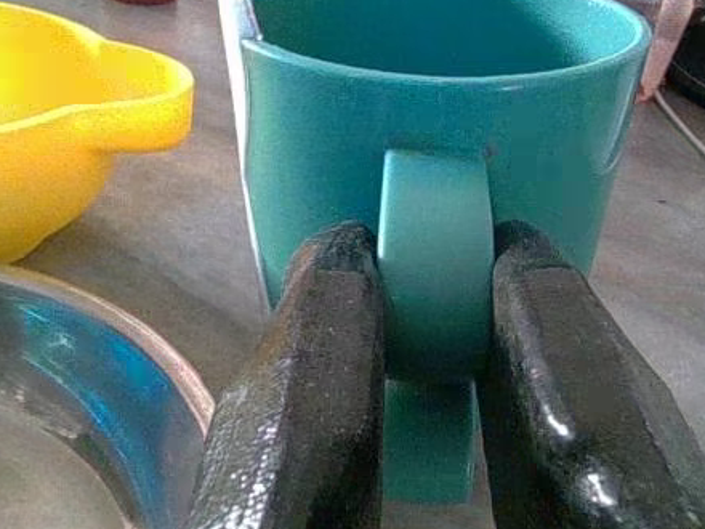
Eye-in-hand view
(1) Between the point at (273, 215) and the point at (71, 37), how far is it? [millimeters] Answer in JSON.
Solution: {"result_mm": 135}
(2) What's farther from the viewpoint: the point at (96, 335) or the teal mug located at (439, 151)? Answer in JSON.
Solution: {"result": "point at (96, 335)"}
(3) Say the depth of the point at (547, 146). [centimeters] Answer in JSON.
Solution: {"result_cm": 10}
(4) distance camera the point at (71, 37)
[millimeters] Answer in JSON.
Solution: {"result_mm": 214}
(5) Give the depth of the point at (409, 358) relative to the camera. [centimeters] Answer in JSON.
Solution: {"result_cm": 8}
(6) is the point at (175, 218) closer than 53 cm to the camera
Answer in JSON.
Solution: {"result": true}
